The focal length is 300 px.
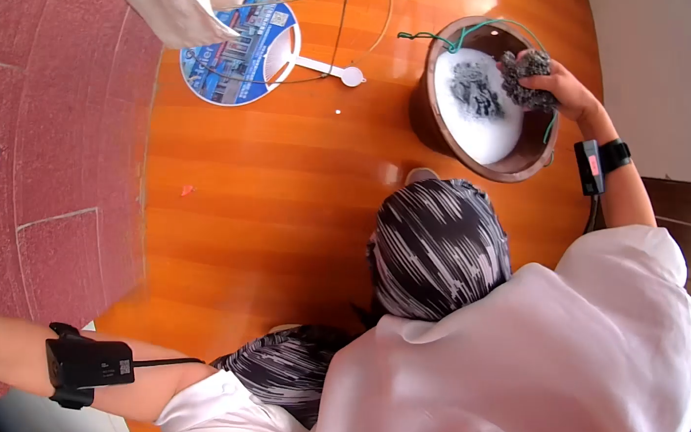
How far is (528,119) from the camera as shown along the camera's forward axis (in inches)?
19.15

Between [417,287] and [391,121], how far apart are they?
452 millimetres

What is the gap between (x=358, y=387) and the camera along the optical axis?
252 mm

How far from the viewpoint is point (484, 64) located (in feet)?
1.559

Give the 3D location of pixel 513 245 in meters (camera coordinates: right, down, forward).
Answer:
(0.405, 0.079, 0.645)

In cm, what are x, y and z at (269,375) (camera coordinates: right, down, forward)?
(-8.1, 17.7, 29.2)

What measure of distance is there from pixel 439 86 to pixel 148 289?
2.436ft

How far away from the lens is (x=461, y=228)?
22.3 cm

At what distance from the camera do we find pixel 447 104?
479mm

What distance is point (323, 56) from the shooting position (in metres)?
0.546

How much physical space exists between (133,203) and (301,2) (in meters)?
0.561

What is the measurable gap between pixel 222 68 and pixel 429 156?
478 mm

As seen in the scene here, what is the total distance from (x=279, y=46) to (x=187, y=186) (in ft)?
1.138

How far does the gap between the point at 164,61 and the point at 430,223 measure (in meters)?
0.724

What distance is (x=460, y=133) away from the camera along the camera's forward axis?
0.489 metres

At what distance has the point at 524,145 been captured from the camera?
1.568 feet

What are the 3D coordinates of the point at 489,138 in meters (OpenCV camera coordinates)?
(0.266, -0.137, 0.495)

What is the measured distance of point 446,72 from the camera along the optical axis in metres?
0.468
